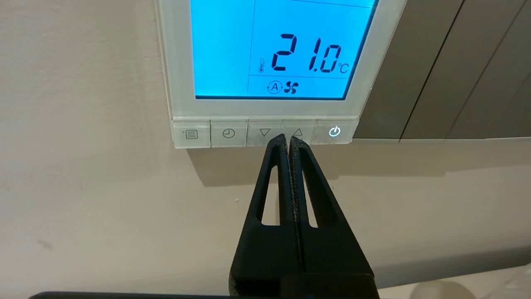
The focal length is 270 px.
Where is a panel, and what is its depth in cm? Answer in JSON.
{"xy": [178, 62], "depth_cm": 9.6}
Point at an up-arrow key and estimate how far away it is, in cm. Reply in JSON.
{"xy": [298, 132], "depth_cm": 12.5}
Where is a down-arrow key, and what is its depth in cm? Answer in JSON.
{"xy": [265, 132], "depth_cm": 12.2}
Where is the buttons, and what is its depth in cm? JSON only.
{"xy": [229, 133], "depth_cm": 11.9}
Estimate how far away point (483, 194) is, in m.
0.225
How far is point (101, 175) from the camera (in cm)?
14.3
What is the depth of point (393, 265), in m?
0.280
